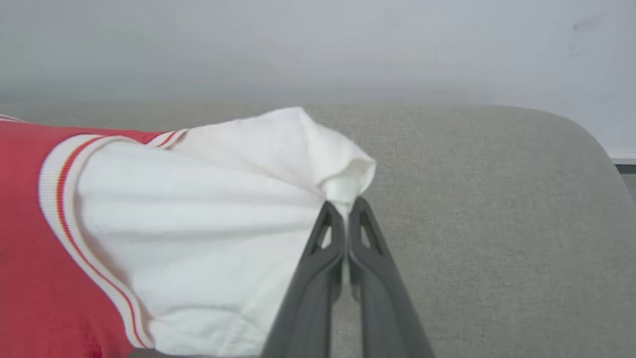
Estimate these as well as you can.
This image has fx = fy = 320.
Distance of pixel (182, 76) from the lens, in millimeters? Roughly 522 millimeters.
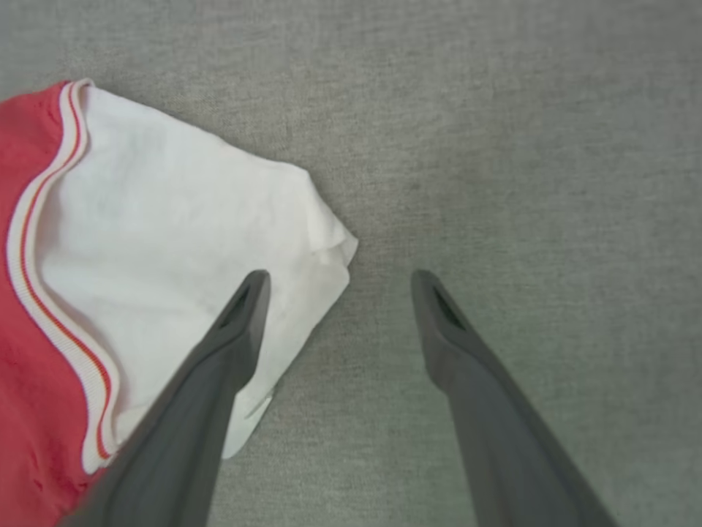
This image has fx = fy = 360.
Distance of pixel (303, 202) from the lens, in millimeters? Roughly 125 millimeters.
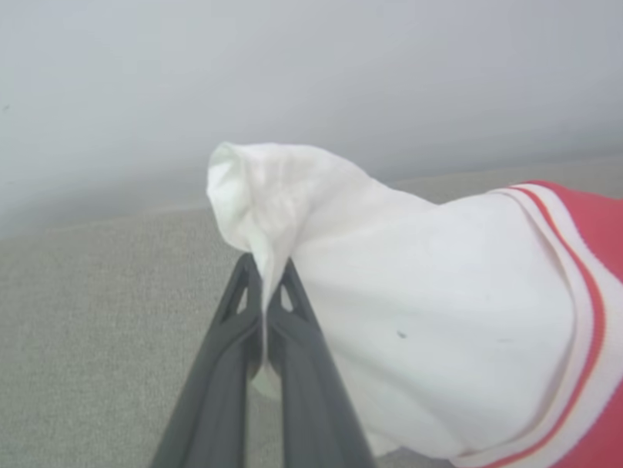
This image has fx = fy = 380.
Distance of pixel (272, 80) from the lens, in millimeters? Roughly 406 millimeters.
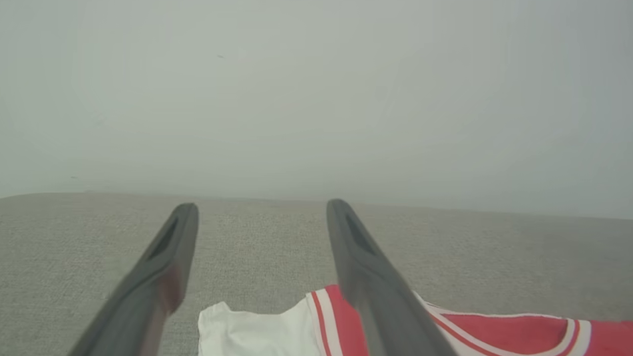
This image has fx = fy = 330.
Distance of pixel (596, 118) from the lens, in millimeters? Roughly 639 millimeters.
